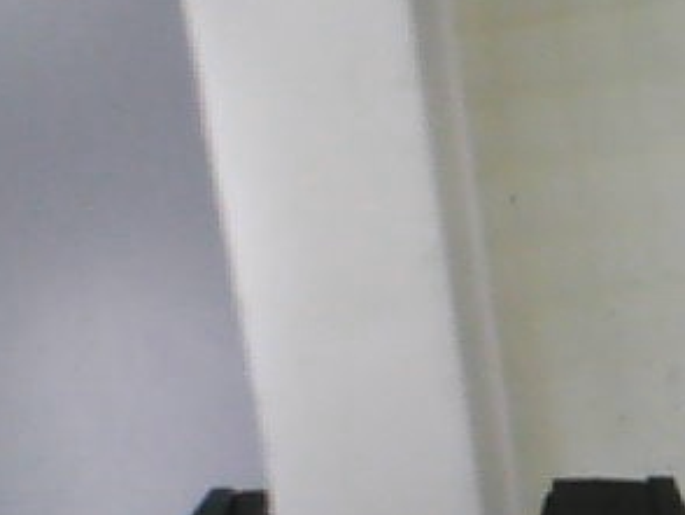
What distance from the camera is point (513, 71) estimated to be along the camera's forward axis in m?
0.31

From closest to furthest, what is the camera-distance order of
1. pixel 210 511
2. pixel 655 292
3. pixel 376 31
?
pixel 376 31 < pixel 210 511 < pixel 655 292

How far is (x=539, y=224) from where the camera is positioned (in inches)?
12.06

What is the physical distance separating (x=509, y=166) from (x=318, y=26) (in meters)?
0.24

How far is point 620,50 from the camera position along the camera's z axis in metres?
0.31

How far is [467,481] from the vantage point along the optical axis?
0.254 ft

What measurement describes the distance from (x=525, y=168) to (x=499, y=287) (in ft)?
0.11

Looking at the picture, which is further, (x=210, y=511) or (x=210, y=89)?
(x=210, y=511)

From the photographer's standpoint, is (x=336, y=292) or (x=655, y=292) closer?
(x=336, y=292)

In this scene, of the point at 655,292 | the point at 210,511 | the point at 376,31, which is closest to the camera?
the point at 376,31

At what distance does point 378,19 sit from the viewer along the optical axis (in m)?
0.08

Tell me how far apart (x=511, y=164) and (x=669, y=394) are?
75 mm

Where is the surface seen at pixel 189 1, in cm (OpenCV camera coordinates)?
(-1.0, -1.7, 7.7)

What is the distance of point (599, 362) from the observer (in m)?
0.30

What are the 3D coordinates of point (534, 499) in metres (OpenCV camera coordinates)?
(0.049, 0.062, 0.289)

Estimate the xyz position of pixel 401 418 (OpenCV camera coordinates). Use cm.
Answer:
(0.4, 1.1, 7.7)

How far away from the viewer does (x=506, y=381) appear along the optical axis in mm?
305

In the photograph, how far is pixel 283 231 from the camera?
0.08 meters

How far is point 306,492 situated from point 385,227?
0.061 ft

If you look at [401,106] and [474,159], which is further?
[474,159]

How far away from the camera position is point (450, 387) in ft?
0.25
